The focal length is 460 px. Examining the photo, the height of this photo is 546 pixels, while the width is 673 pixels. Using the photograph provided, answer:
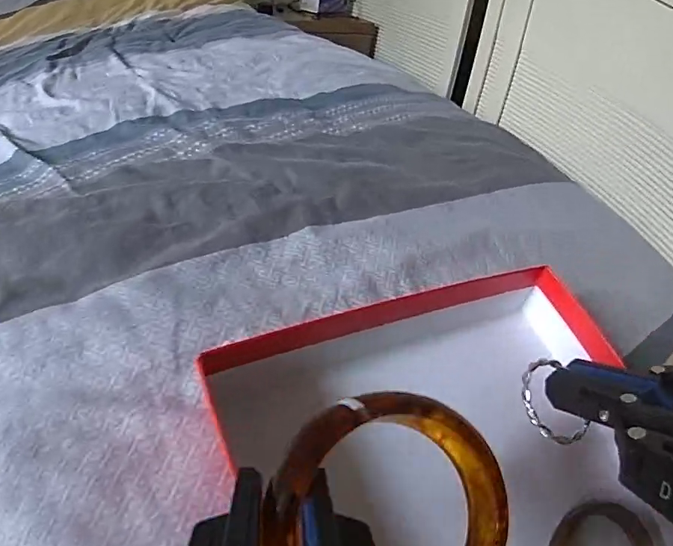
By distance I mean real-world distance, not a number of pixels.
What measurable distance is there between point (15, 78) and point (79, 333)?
2.082 feet

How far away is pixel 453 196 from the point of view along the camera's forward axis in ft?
1.23

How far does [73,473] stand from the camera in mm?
160

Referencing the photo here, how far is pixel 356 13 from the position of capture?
1.61 m

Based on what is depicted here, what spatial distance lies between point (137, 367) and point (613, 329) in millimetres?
310

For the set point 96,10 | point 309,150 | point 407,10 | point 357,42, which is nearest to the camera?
point 309,150

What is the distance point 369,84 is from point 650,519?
563 mm

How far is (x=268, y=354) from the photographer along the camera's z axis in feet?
0.63

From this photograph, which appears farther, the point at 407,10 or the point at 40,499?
the point at 407,10

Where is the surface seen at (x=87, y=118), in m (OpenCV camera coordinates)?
(-0.263, -0.183, 0.434)

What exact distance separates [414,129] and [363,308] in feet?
1.10

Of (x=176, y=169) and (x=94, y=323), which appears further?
(x=176, y=169)

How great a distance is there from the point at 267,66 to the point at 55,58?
39.6 cm

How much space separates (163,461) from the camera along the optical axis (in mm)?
174

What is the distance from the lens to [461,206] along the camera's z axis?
364 millimetres

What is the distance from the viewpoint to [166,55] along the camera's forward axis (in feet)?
2.17

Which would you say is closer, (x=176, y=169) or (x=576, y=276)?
(x=576, y=276)

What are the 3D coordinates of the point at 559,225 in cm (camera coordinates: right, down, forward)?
(20.0, -4.9, 37.8)

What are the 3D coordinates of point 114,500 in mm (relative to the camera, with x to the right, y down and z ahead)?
(-91, 92, 156)

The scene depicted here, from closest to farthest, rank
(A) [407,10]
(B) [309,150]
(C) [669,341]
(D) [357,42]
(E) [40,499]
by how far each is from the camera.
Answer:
(E) [40,499] < (C) [669,341] < (B) [309,150] < (A) [407,10] < (D) [357,42]

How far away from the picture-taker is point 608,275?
340mm

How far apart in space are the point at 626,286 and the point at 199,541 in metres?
0.38

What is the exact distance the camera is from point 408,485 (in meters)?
0.19
